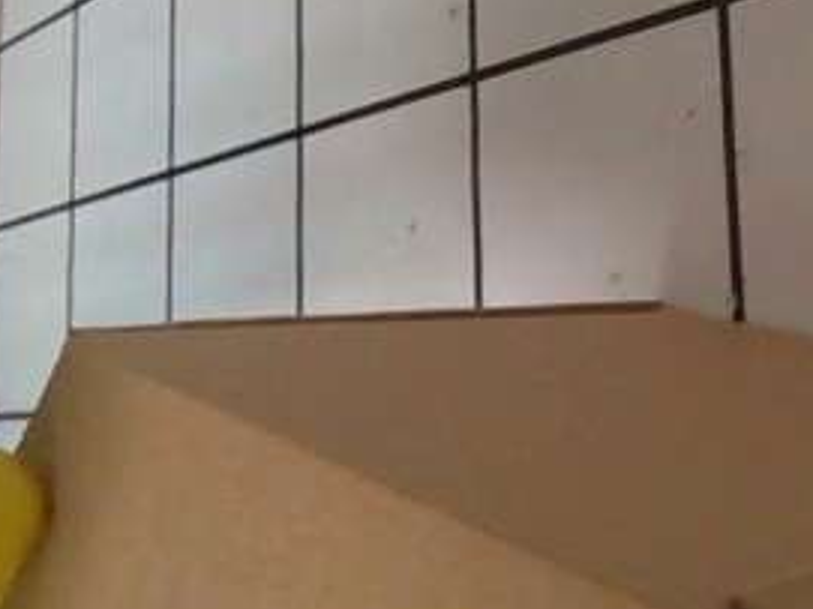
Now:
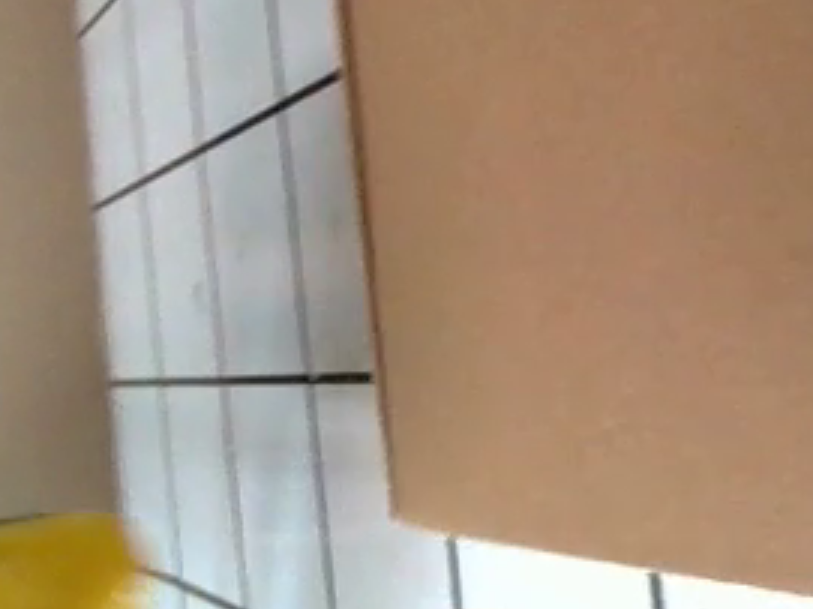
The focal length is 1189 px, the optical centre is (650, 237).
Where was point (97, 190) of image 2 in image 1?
out of view
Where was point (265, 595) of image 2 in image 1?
out of view
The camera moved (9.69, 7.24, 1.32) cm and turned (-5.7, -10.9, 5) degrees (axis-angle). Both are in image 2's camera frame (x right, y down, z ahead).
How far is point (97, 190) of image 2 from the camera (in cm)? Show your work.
Same point in image 1: out of view, so can't triangulate
Depth ≈ 66.9 cm
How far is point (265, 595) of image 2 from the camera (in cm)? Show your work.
Same point in image 1: out of view, so can't triangulate
Depth ≈ 48.2 cm
